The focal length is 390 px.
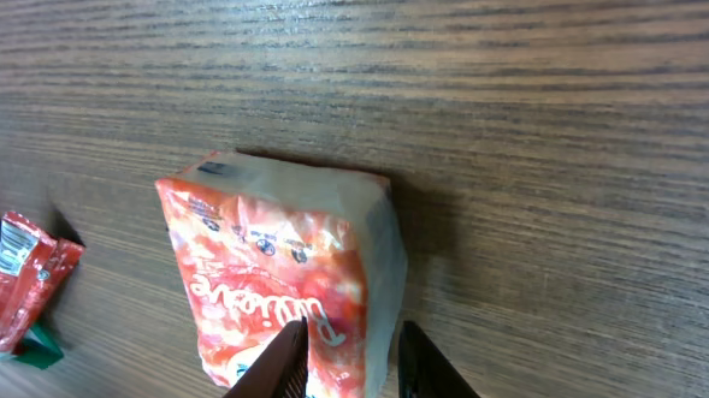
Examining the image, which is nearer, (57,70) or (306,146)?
(306,146)

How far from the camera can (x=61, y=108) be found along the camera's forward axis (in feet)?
0.46

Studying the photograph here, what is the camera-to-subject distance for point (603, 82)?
69 mm

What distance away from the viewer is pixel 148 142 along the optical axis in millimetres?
128

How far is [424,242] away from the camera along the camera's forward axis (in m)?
0.10

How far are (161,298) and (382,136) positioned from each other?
0.13 metres

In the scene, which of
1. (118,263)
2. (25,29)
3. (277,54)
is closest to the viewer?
(277,54)

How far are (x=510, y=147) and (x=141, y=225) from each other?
0.14m

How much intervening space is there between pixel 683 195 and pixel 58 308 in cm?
28.4

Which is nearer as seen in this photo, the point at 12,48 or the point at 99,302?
the point at 12,48

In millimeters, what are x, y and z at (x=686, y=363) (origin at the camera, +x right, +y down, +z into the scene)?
(72, 36, 84)

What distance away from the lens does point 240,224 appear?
0.288 ft

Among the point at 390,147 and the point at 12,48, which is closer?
the point at 390,147

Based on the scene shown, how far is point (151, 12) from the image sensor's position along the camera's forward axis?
10.5 centimetres

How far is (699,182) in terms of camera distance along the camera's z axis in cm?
6.9

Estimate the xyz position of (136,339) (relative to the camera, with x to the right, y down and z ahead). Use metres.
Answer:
(-0.110, 0.071, 0.195)

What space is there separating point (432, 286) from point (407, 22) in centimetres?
6.5

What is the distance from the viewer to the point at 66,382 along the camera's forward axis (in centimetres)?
27.5

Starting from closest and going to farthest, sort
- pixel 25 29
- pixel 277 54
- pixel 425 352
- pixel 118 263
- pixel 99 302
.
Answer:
1. pixel 425 352
2. pixel 277 54
3. pixel 25 29
4. pixel 118 263
5. pixel 99 302

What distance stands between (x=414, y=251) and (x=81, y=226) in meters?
0.15

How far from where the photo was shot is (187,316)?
0.16 metres

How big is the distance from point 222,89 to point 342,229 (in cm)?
5.7

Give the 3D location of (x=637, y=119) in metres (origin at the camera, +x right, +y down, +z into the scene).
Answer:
(0.051, -0.014, 0.069)
